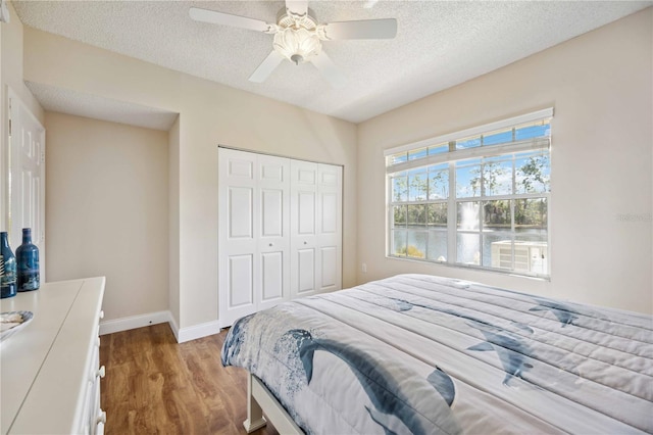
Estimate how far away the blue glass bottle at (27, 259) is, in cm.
131.6
